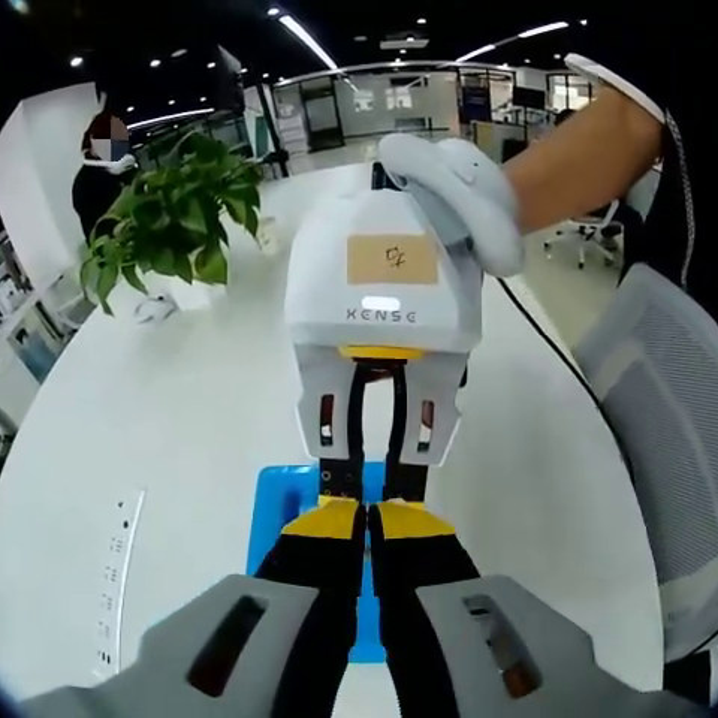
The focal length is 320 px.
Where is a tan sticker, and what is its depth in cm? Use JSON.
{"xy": [380, 258], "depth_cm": 8.5}
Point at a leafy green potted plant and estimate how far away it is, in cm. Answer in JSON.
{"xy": [160, 228], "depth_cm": 39.0}
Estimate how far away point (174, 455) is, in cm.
34.2
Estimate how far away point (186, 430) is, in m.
0.370
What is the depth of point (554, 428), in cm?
30.0
